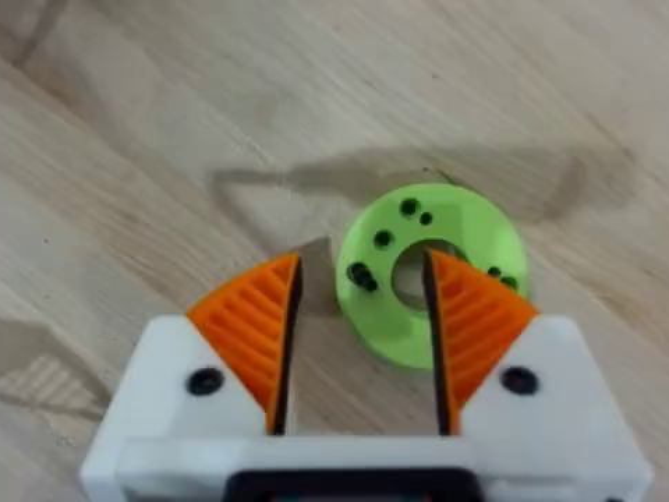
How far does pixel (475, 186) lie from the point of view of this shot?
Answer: 249 mm
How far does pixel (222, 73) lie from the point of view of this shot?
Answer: 250 mm
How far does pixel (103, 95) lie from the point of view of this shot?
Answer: 254 mm
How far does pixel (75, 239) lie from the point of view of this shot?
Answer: 260 mm
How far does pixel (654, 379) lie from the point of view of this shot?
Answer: 253 mm
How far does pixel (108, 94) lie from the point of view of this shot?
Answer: 254 mm
